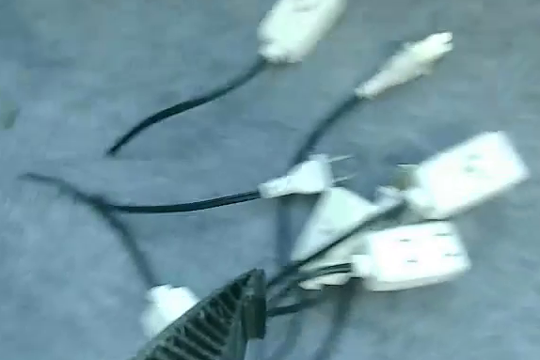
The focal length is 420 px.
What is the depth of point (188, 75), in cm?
28.8
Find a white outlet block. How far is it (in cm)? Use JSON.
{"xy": [340, 210], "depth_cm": 23.5}
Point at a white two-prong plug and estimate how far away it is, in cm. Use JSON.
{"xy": [310, 177], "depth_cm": 25.1}
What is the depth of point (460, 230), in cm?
24.3
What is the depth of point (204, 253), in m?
0.272
